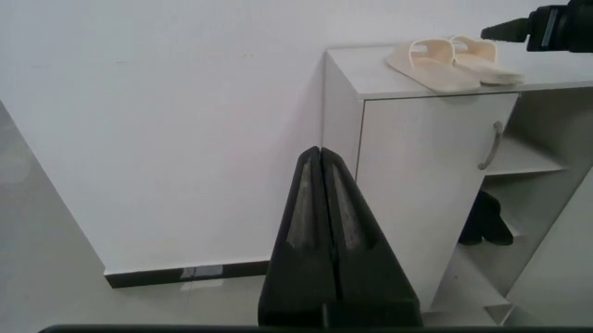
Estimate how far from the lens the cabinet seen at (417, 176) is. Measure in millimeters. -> 468 mm
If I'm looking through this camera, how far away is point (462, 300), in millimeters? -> 738 mm
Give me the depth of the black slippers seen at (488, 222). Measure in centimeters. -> 66.1 cm
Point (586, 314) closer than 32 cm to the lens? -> Nope
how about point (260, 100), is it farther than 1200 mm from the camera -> Nope
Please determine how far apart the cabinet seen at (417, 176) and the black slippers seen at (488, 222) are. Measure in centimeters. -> 32.3 cm
